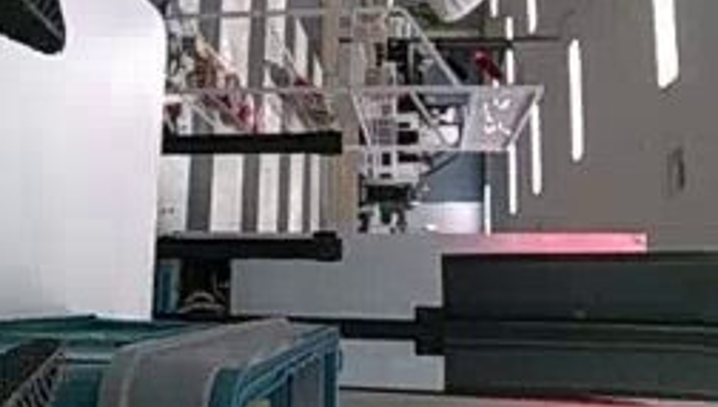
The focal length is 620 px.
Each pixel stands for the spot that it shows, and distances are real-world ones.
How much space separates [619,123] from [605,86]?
0.49 metres

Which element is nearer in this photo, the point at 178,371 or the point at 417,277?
the point at 178,371

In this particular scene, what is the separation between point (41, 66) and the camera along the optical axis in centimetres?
48.6

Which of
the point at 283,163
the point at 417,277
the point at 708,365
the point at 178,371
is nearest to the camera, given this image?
the point at 178,371

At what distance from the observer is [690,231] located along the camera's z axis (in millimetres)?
3681

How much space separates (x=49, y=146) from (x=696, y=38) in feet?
13.52

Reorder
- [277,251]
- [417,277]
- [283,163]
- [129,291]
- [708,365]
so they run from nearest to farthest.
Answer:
[129,291], [708,365], [277,251], [417,277], [283,163]

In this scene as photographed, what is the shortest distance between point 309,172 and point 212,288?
3.28 metres

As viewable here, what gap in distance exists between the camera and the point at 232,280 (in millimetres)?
2319

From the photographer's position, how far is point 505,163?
5.75m

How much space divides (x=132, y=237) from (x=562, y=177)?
5466 millimetres

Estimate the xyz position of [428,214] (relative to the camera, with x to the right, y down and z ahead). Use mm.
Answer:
(598, 99, 5514)

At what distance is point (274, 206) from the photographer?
4.38 m

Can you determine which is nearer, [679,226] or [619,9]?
[679,226]

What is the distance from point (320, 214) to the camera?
234.94 inches

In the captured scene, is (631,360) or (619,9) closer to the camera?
(631,360)

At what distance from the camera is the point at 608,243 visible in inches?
83.04

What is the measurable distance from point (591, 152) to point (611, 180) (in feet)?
1.62

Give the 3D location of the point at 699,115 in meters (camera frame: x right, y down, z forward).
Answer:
(1.952, -0.512, 3.715)

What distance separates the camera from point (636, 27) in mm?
4634

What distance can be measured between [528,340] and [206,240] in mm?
934

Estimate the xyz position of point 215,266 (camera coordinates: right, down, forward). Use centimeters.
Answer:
(-55.8, 24.1, 234.6)

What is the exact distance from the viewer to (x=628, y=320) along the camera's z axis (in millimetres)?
1400
